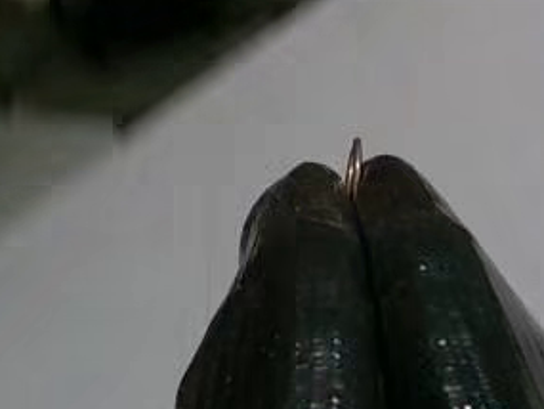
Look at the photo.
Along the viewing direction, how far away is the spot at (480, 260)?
About 7.0 centimeters
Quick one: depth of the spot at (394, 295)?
About 6.8 centimeters
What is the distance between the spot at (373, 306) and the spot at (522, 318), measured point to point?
About 1.3 centimeters
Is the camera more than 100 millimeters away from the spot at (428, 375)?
No
